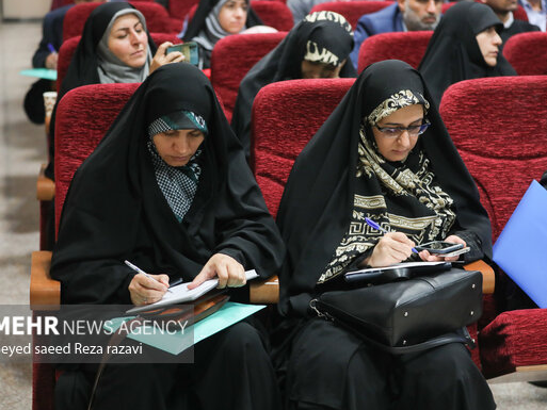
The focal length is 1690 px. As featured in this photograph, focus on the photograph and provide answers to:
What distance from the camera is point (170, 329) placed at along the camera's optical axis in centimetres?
411

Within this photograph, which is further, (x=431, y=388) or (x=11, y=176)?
(x=11, y=176)

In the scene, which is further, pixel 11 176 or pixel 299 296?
pixel 11 176

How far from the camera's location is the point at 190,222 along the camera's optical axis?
15.4 ft

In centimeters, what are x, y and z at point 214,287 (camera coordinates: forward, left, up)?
(426, 15, -21)

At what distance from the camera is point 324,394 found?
4.16m

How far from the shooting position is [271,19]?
993cm

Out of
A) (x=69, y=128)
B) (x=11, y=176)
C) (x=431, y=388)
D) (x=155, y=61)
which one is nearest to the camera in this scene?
(x=431, y=388)

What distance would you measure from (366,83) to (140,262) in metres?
0.82

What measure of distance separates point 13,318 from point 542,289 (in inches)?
94.6

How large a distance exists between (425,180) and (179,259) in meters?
0.88

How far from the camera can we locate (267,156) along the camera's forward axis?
5.45m

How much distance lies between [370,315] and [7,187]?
5.39m

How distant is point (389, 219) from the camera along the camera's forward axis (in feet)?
15.8

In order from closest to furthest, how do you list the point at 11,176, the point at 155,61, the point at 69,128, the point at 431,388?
the point at 431,388, the point at 69,128, the point at 155,61, the point at 11,176

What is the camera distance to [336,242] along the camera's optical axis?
15.4 feet

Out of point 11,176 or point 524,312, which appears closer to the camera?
point 524,312

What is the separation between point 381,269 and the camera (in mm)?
4361

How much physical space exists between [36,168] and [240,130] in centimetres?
347

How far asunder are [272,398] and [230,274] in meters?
0.33

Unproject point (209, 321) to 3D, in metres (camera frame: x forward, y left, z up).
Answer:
(4.16, 0.16, -0.29)

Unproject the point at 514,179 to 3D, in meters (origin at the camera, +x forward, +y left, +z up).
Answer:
(5.60, -0.80, 0.09)

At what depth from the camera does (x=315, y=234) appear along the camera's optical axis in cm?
472
